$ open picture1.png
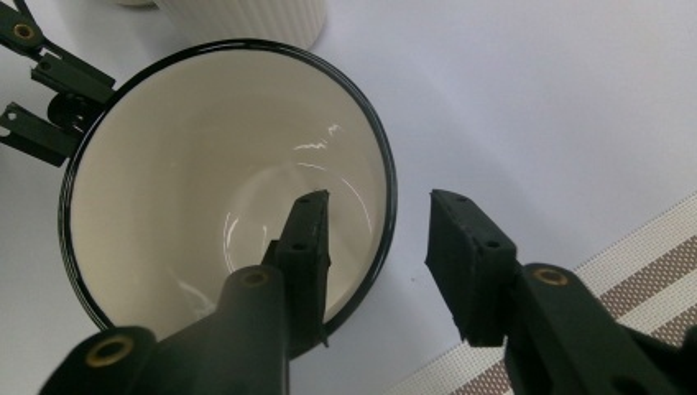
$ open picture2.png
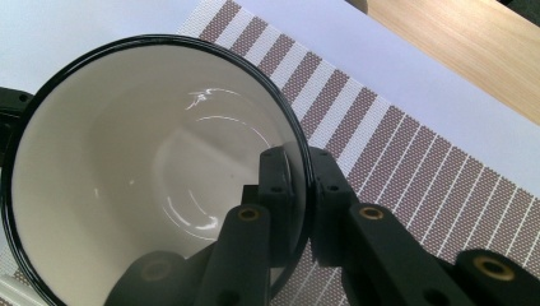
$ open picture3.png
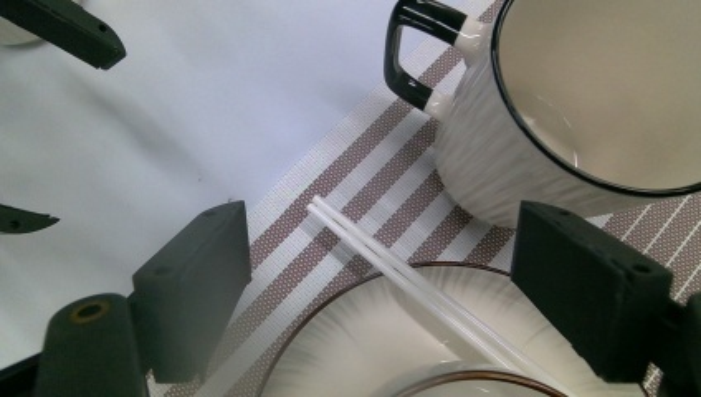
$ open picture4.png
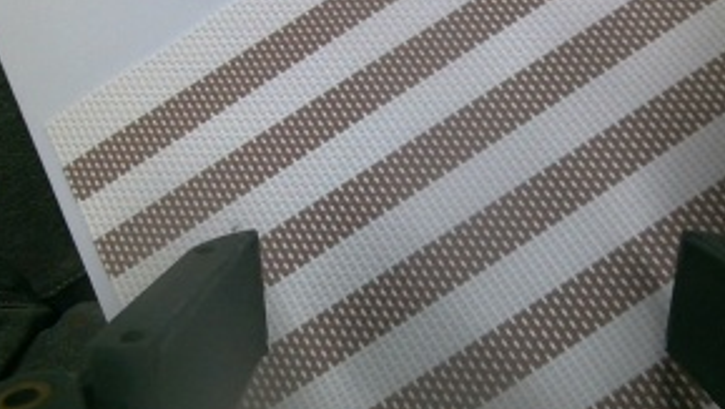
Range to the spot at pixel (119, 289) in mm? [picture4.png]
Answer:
134
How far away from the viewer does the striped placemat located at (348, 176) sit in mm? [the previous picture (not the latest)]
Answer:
208
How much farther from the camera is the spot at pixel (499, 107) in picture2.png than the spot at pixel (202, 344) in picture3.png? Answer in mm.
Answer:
123
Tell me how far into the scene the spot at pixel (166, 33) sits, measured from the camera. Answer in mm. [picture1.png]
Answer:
229
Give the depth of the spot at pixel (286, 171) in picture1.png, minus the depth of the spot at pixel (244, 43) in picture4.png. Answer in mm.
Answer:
36
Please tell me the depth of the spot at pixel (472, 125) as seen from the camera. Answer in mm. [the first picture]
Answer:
191
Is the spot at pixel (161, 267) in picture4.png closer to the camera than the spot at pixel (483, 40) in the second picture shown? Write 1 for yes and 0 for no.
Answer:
1
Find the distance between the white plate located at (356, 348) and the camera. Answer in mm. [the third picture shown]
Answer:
180
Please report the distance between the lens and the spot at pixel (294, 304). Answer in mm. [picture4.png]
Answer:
123
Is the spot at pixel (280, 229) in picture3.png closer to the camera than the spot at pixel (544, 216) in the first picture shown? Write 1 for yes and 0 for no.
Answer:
0
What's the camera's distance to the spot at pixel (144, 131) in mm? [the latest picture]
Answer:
144
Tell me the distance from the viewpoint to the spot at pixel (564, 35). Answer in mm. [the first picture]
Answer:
200
